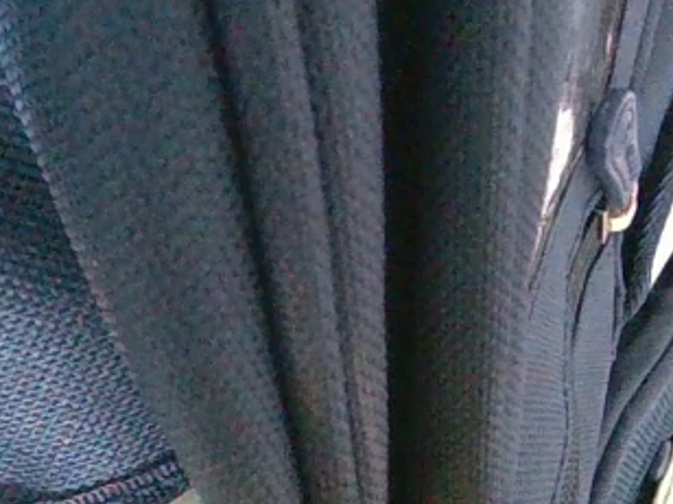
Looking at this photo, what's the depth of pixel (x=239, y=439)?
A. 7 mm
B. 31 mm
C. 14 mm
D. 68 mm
D
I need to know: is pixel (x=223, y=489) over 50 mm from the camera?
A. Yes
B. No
A
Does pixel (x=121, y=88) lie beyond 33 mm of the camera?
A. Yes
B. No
A
